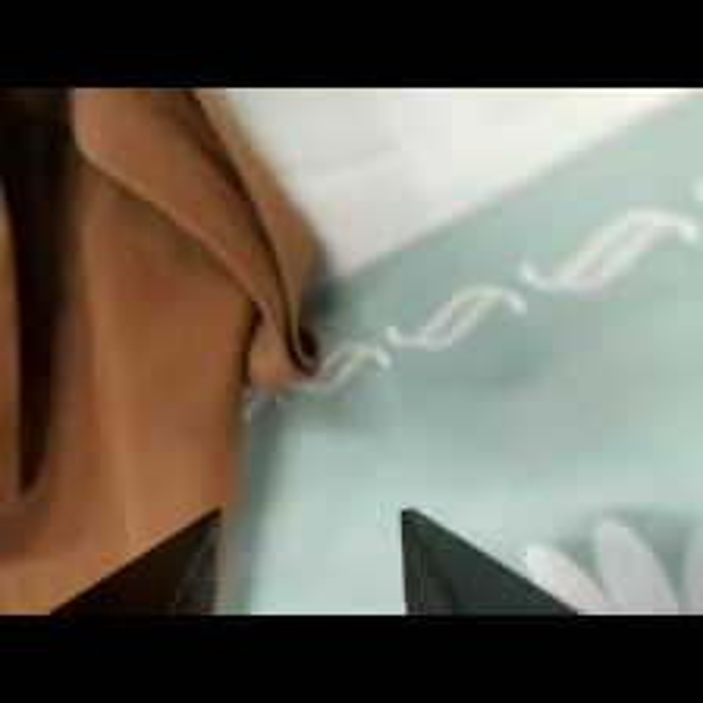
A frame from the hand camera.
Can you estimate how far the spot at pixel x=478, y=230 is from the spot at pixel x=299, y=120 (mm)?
approx 49 mm
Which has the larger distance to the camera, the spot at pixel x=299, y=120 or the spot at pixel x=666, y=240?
The spot at pixel x=299, y=120, by depth.
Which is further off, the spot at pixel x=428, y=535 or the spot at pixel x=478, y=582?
The spot at pixel x=428, y=535 is the farther one.
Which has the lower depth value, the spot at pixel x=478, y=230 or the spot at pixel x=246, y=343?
The spot at pixel x=478, y=230 is nearer.
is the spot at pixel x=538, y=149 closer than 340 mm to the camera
yes
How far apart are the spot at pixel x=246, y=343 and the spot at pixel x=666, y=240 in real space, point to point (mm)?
Roughly 105 mm.
